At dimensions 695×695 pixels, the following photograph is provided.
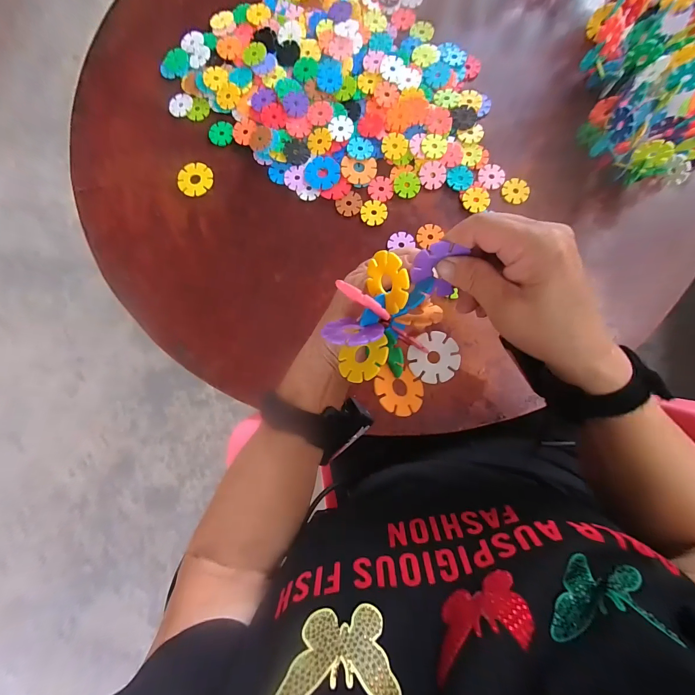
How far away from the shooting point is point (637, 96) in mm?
337

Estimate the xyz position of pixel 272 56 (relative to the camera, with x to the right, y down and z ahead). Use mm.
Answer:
(-95, -367, 399)

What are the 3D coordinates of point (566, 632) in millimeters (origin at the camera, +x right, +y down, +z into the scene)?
(106, 138, 153)

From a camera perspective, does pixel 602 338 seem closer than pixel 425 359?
Yes

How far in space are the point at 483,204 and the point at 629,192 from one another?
168 millimetres

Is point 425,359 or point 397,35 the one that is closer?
point 425,359

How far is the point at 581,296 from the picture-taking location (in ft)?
0.575

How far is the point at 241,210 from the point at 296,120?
0.130 m

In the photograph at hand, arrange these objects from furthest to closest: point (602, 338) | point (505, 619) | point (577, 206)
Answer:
point (577, 206), point (602, 338), point (505, 619)

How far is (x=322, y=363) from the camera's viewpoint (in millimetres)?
265

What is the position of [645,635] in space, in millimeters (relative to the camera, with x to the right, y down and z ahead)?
(130, 125, 138)

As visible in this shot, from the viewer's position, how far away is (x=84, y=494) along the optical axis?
85.0 centimetres

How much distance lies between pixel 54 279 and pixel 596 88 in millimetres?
1312

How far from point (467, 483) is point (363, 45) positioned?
51.9 cm

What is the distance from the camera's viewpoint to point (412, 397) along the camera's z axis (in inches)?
9.86

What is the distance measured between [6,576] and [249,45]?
1.284 m

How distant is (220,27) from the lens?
41.3 centimetres

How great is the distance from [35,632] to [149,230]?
3.726 feet

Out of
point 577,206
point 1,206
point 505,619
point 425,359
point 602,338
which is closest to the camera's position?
point 505,619

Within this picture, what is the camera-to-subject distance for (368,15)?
40.8 cm

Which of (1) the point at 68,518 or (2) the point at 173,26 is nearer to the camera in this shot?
(2) the point at 173,26

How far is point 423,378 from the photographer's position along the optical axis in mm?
257

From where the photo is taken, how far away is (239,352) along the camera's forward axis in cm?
36.5
